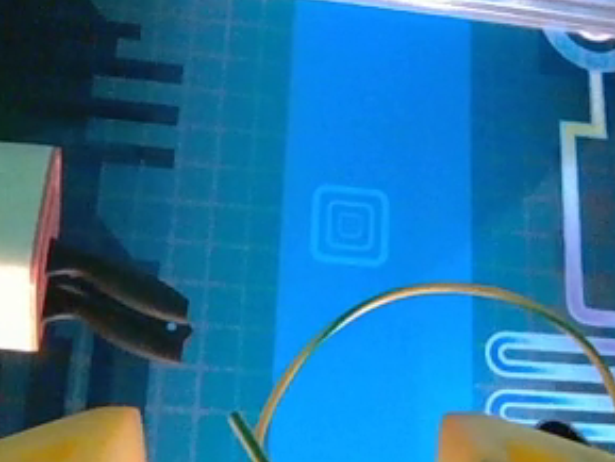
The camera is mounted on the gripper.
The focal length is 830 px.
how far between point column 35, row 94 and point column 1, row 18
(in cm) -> Somewhere around 8 cm.
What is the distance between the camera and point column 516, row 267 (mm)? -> Approximately 833 mm.
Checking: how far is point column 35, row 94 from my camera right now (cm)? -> It's about 77 cm away.
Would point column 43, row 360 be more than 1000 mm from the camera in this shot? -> no
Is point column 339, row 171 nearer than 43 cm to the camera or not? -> no
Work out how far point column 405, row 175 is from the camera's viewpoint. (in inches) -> The camera is 33 in from point column 405, row 175.
